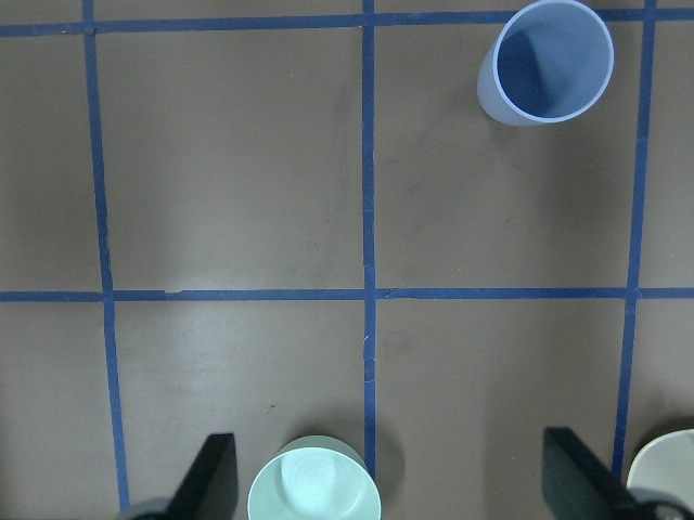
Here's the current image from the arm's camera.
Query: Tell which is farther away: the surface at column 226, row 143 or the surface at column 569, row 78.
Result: The surface at column 226, row 143 is the more distant one.
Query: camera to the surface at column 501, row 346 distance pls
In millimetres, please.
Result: Looks like 469 mm.
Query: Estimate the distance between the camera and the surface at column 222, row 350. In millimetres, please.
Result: I'd estimate 479 mm.
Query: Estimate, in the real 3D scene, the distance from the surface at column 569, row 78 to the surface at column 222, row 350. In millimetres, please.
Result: Somewhere around 378 mm.
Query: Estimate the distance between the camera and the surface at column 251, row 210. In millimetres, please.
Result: The depth is 457 mm.
